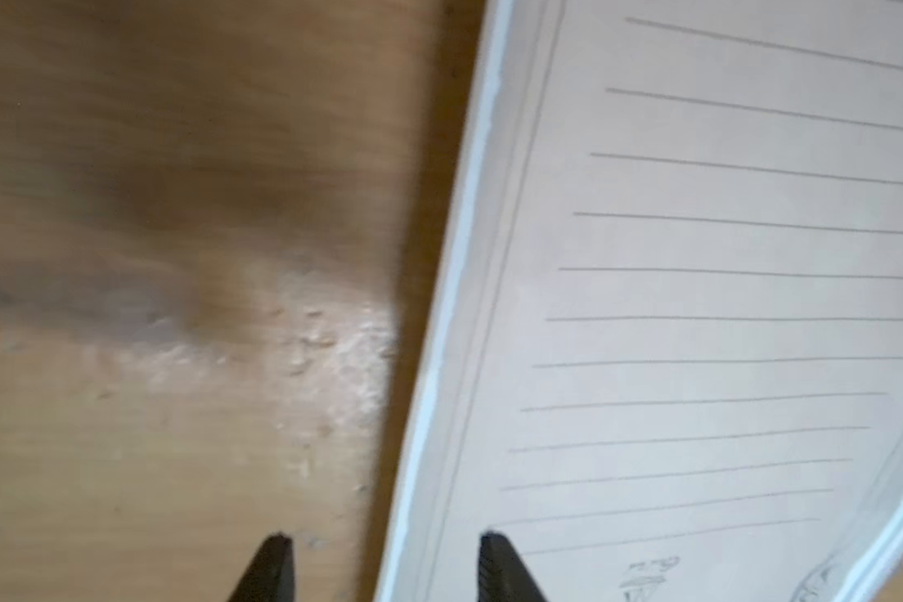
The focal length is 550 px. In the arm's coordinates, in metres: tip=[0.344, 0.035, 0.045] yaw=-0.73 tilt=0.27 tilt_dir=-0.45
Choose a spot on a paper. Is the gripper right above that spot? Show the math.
Paper: at (800, 213)
Going straight down, the gripper lands at: (338, 431)
Gap right in the image ~ 0.111 m
Gap up in the image ~ 0.041 m
Image right, in the arm's axes = (cos(yaw), sin(yaw)) = (cos(-0.73), sin(-0.73)) = (0.745, -0.667)
Image up, in the arm's axes = (-sin(yaw), cos(yaw)) = (0.667, 0.745)
Move = gap right * image right + gap up * image up = 0.111 * (0.745, -0.667) + 0.041 * (0.667, 0.745) = (0.110, -0.043) m
New position = tip + move = (0.344, 0.035) + (0.110, -0.043) = (0.454, -0.008) m
Length of the move = sqrt(0.110**2 + (-0.043)**2) = 0.118 m
Lined up (within 0.02 m)? 0.118 >= 0.02, so no
